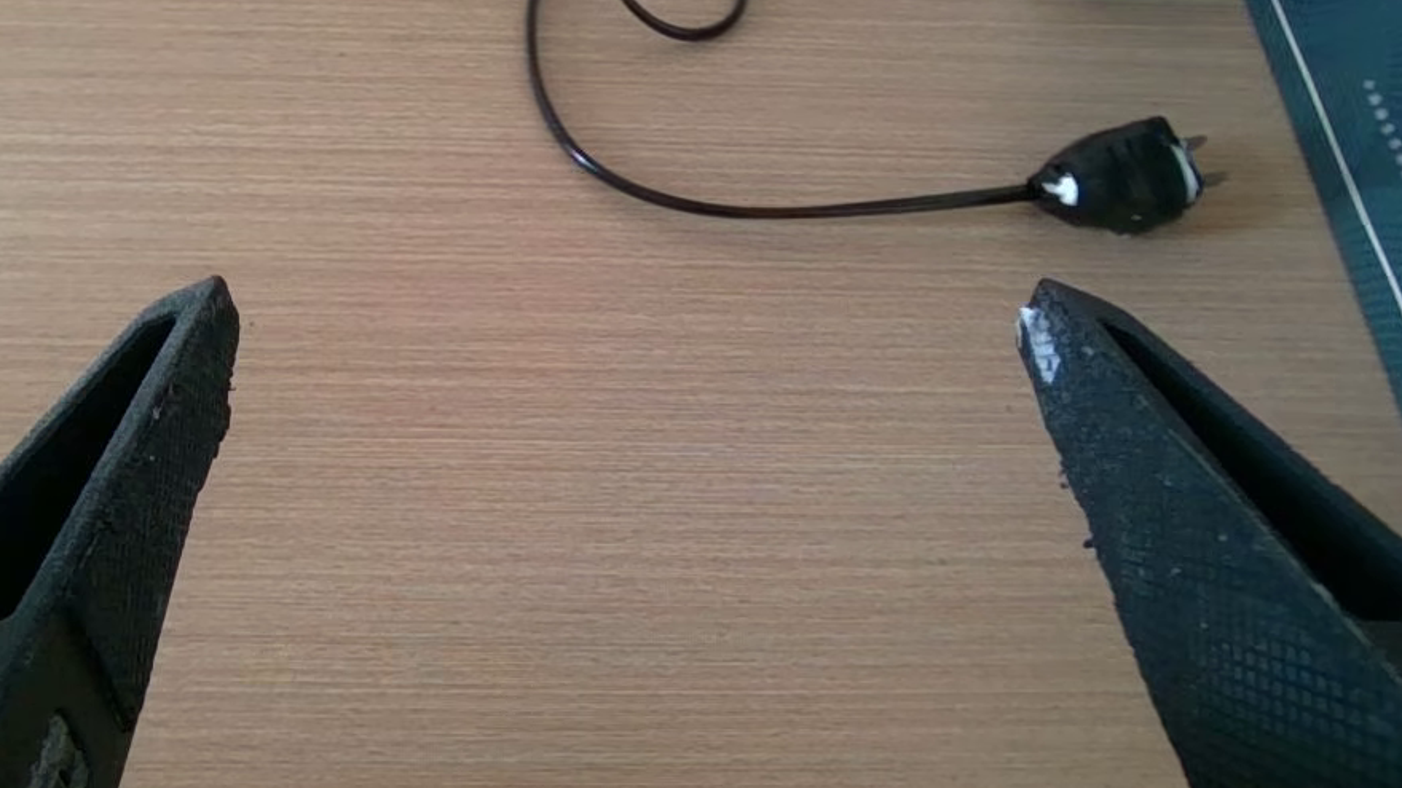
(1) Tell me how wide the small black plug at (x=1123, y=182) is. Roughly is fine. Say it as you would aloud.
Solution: three centimetres
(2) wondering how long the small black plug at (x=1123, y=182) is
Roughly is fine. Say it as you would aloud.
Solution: four centimetres
